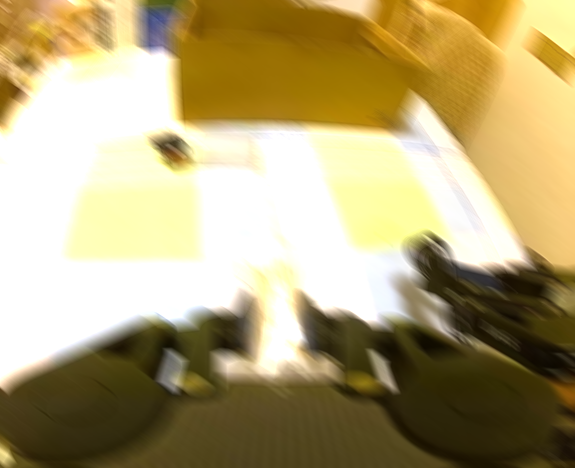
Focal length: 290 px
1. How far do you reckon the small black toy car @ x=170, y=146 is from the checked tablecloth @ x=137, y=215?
8.8 centimeters
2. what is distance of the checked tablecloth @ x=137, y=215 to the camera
26.8 centimeters
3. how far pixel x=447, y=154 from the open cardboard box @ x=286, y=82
31.3 centimeters
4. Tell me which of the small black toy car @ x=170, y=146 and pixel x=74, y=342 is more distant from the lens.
The small black toy car @ x=170, y=146
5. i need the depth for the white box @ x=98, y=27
36.7 centimeters
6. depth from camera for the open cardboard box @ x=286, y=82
32.3 centimeters
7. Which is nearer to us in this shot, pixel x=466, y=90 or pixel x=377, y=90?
Pixel x=377, y=90
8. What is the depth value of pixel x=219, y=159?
31.4 centimeters
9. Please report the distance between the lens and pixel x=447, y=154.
44.8 centimeters
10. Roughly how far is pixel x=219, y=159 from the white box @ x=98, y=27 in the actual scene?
42.8 centimeters
